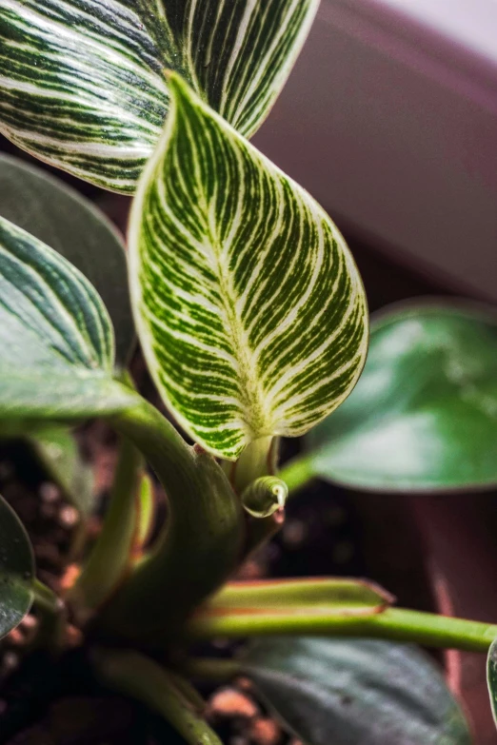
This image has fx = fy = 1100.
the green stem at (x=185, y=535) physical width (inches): 0.7
